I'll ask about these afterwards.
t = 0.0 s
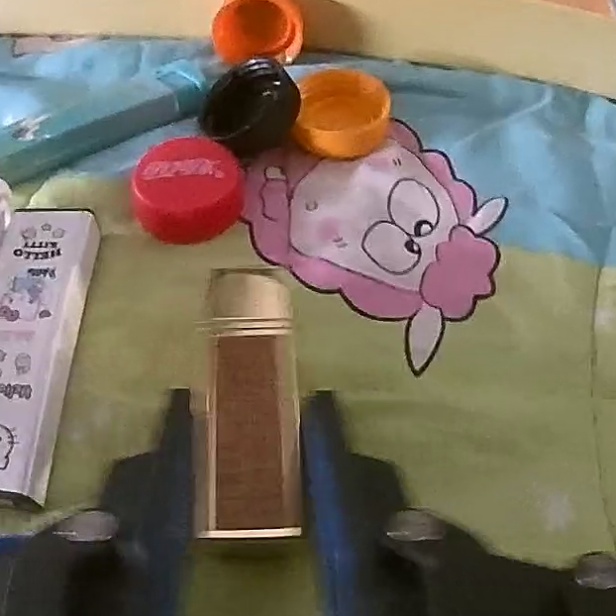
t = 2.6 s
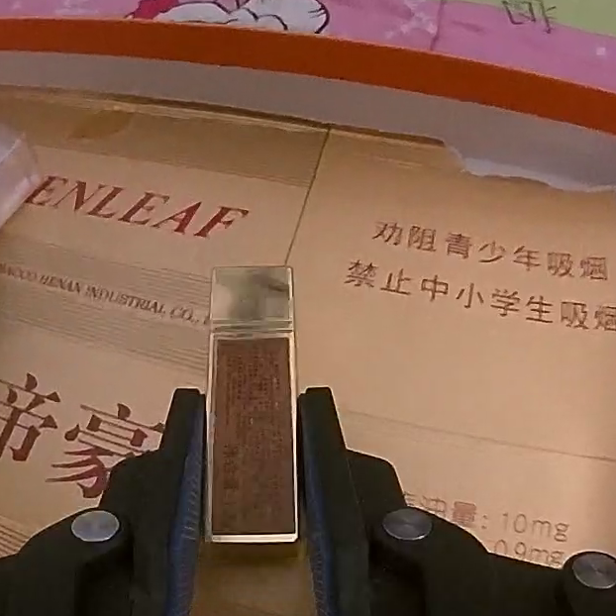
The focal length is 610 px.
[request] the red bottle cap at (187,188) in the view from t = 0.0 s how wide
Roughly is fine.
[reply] 0.03 m or so.
